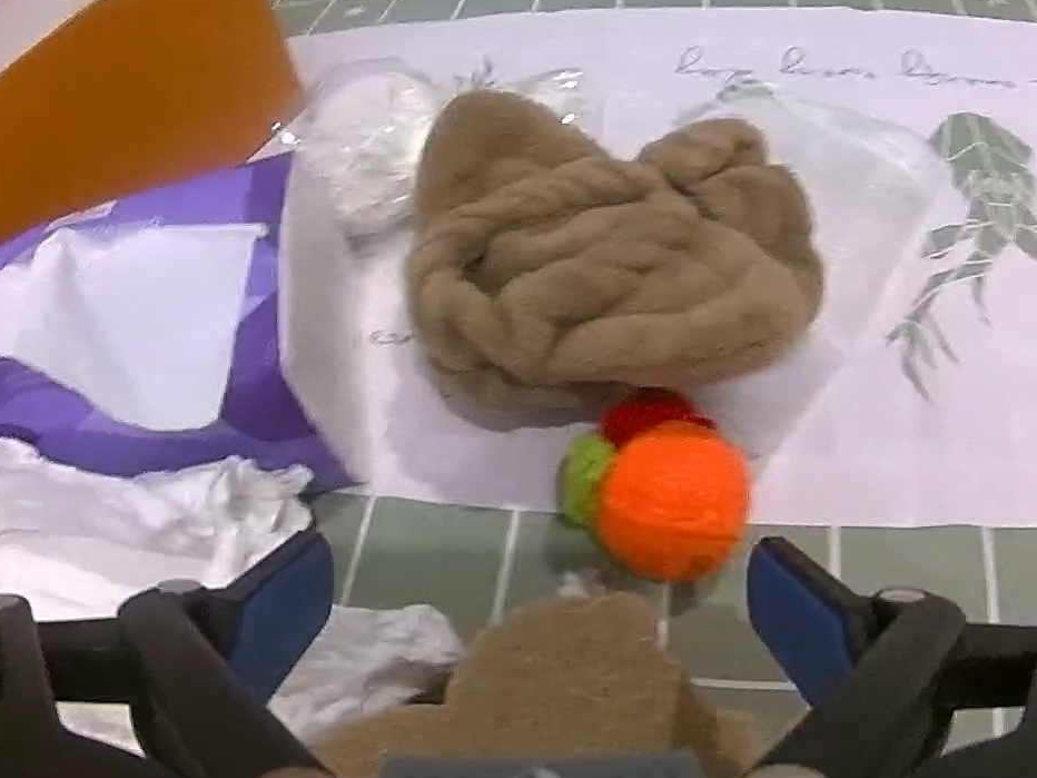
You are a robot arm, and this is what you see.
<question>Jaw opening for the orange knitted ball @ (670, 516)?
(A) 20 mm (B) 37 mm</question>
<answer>B</answer>
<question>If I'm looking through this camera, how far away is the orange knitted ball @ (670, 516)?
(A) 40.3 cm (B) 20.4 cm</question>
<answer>B</answer>
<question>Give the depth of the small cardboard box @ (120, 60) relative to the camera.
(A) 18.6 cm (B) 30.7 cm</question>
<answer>B</answer>
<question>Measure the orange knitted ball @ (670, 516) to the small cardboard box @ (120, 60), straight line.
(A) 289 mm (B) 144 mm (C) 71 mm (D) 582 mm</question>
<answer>A</answer>
